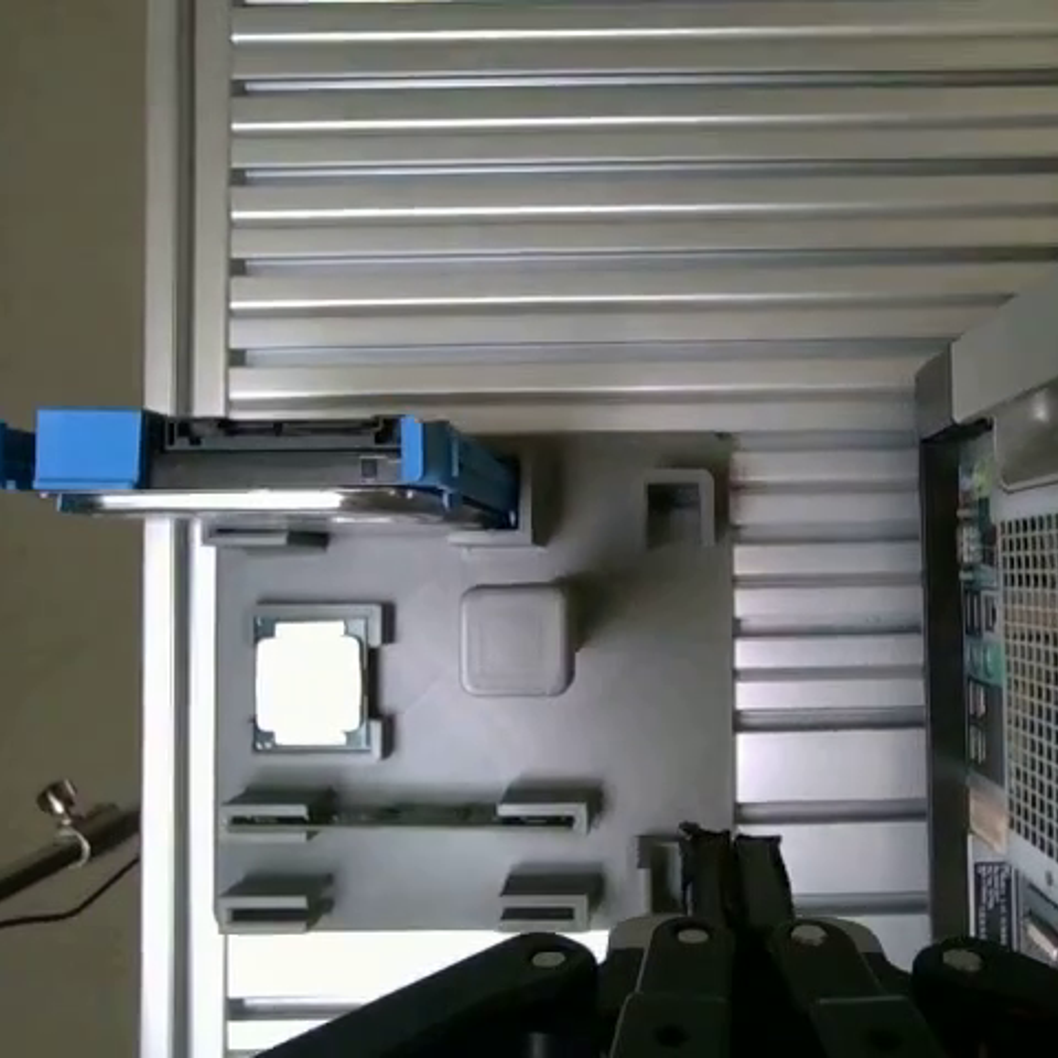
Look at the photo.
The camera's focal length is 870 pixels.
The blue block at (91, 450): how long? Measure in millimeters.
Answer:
28 mm
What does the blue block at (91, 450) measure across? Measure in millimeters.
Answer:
20 mm
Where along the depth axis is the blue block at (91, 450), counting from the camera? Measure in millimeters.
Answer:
212 mm
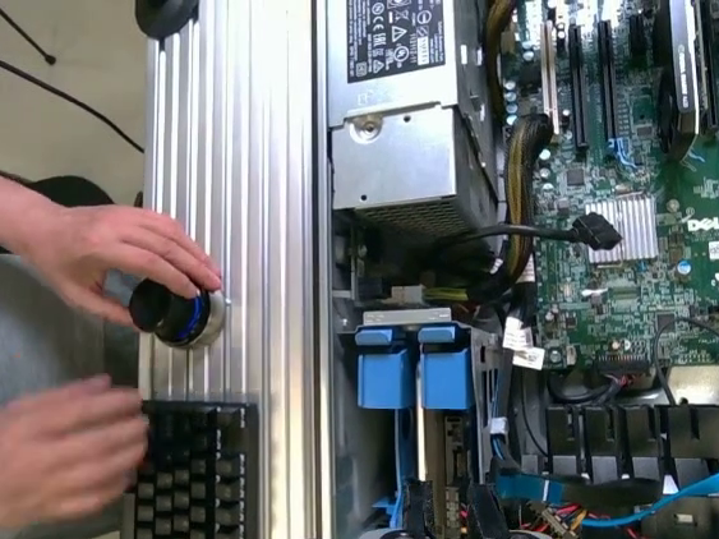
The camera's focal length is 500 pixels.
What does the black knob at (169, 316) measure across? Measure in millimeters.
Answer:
64 mm
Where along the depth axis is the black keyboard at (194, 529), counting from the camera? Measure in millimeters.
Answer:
410 mm
